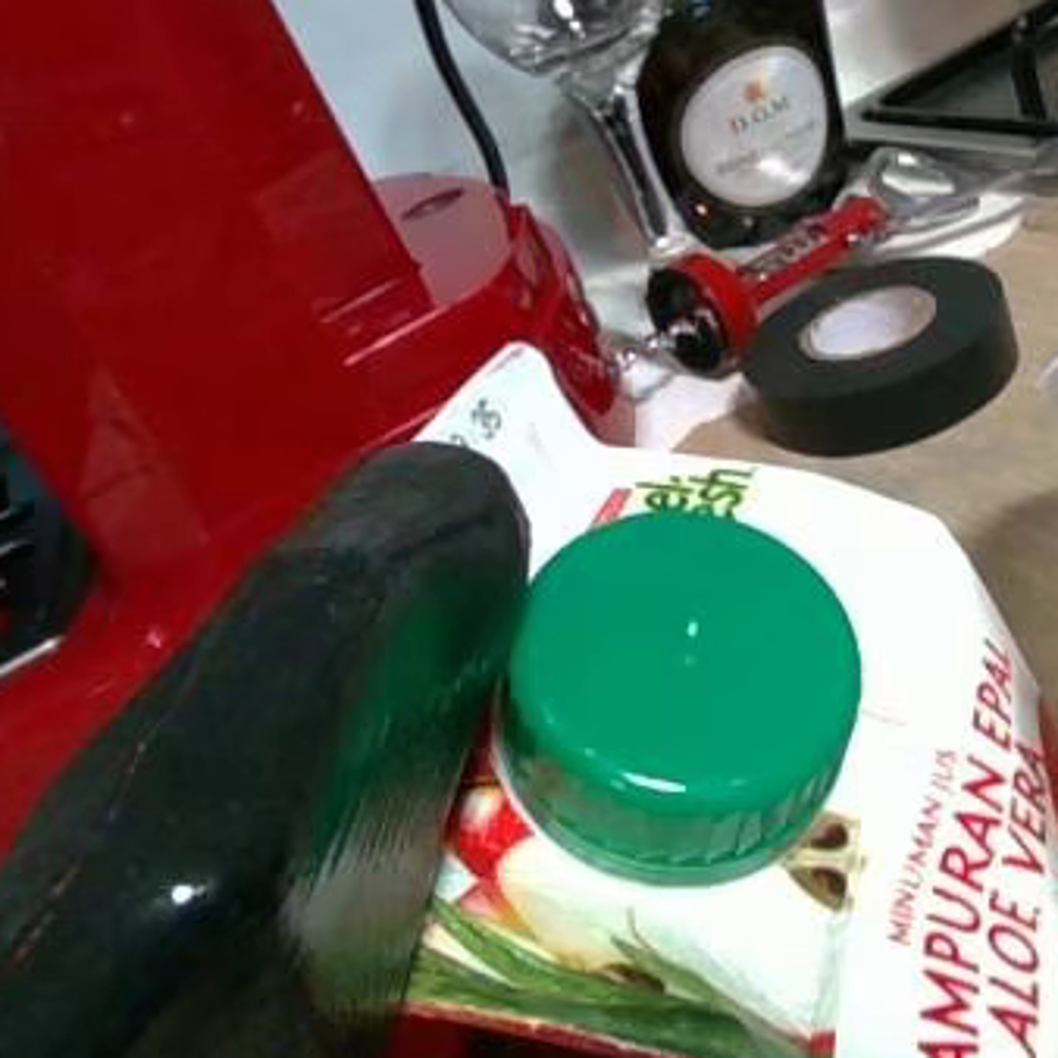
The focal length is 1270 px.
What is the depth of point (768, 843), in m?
0.085
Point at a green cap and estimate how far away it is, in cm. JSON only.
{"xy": [687, 677], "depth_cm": 9.0}
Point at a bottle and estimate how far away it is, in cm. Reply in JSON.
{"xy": [743, 107], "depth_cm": 43.4}
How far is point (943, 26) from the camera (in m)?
0.597
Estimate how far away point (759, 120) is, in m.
0.438
